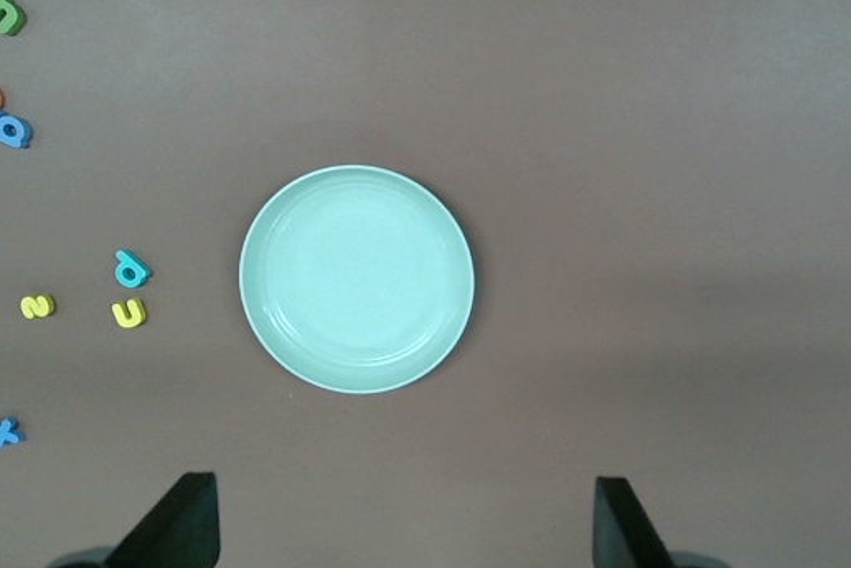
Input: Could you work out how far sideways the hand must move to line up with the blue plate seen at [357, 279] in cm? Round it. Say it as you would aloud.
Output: Seven centimetres left.
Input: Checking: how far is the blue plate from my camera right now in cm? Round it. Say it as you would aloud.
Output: Fifty-six centimetres.
